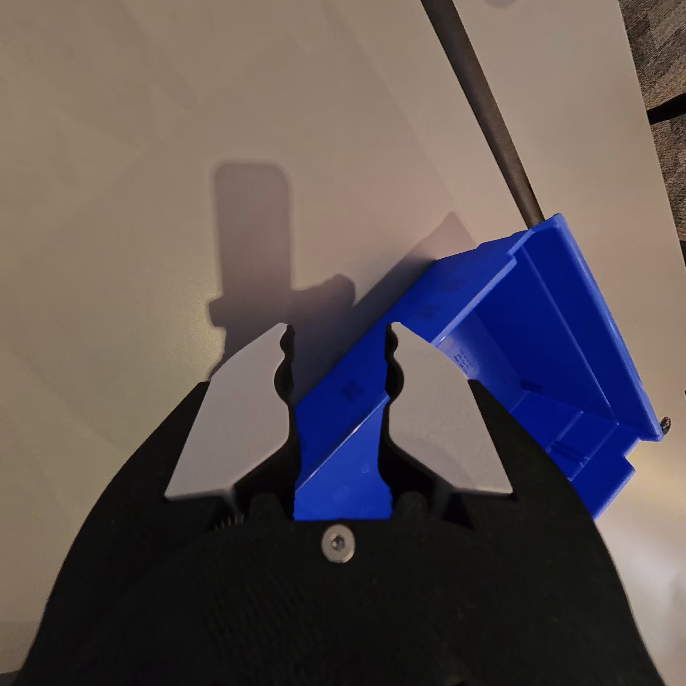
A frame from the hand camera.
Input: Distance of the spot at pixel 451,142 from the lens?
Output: 233 millimetres.
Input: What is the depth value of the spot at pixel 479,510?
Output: 59 millimetres.
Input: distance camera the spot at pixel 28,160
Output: 160 millimetres.
